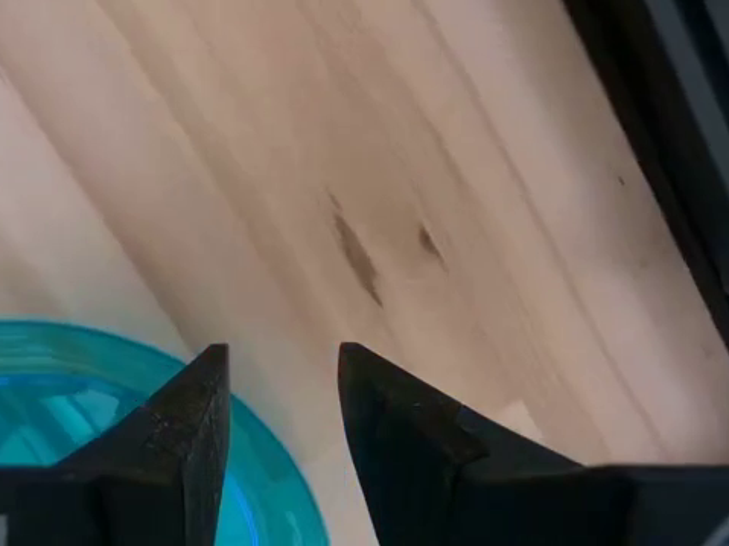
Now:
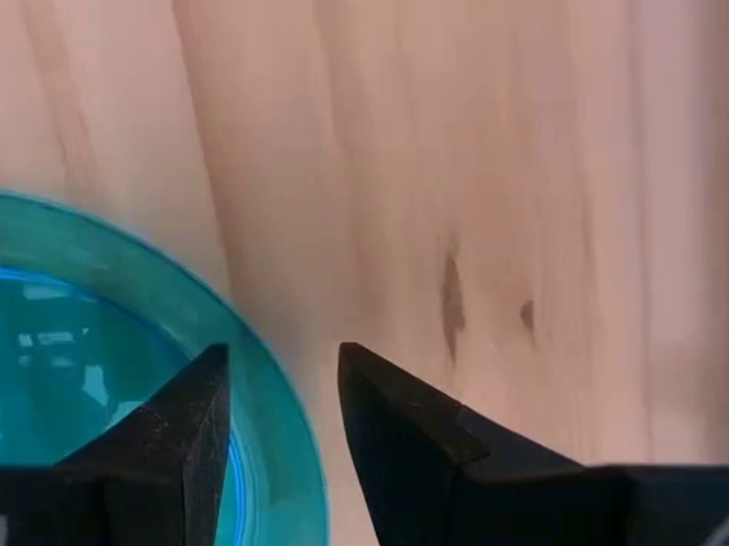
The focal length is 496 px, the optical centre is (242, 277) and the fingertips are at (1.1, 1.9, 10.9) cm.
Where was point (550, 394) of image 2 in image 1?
[479, 308]
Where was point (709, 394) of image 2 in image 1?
[616, 235]
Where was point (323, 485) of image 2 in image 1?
[295, 463]
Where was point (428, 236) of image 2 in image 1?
[311, 206]
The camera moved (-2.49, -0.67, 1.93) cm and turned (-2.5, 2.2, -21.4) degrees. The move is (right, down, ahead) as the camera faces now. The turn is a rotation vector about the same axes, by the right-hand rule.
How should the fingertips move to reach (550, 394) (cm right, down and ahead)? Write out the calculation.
In image 1: (479, 308)
Lens distortion: small
With the camera's turn undone = (479, 308) rotated by (2.5, -2.2, 21.4) degrees = (432, 365)
Disparity in x = 432 - 550 = -118 px
Pixels from centre = 432 - 242 = 190 px
Depth = (focal length * move right - pixels from centre * move ahead) / disparity = (496 * (-2.49) - 190 * 1.93) / (-118) = (-1235.04 - 366.7) / (-118) = -1601.74 / (-118) = 13.6 cm
Right of the camera = (x - centre x) * depth / focal length = (550 - 242) * 13.6 / 496 = 8.4 cm
Down from the camera = (y - centre y) * depth / focal length = (394 - 277) * 13.6 / 496 = 3.2 cm
From the fingertips = (right, down, depth) - fingertips = (8.4, 3.2, 13.6) - (1.1, 1.9, 10.9) = (7.3, 1.3, 2.7) cm
Would closing now pinch that exact spot? no
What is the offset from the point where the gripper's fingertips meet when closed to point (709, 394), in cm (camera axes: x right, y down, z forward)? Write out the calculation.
In image 1: (616, 235)
Lens distortion: small
With the camera's turn undone = (616, 235) rotated by (2.5, -2.2, 21.4) degrees = (581, 347)
Disparity in x = 581 - 709 = -128 px
Pixels from centre = 581 - 242 = 339 px
Depth = (focal length * move right - pixels from centre * move ahead) / disparity = (496 * (-2.49) - 339 * 1.93) / (-128) = (-1235.04 - 654.27) / (-128) = -1889.31 / (-128) = 14.8 cm
Right of the camera ≈ 14.1 cm
Down from the camera ≈ 3.5 cm
From the fingertips = (right, down, depth) - fingertips = (14.1, 3.5, 14.8) - (1.1, 1.9, 10.9) = (13.0, 1.6, 3.9) cm
Would closing now pinch that exact spot? no
